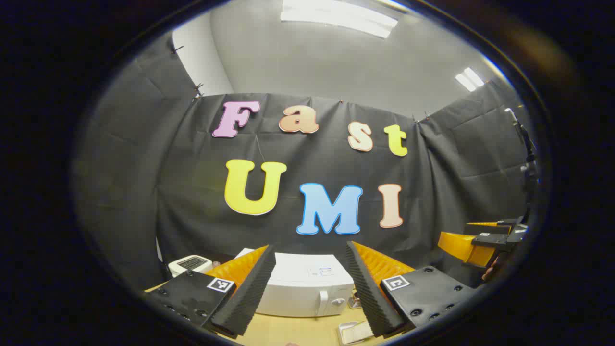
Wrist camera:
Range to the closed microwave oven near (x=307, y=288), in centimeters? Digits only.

35.4

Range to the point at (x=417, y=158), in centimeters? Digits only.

93.3

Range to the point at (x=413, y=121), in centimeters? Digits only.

108.1

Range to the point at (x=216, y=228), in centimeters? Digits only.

66.8

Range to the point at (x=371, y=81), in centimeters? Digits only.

166.6

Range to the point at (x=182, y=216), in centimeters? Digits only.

62.3

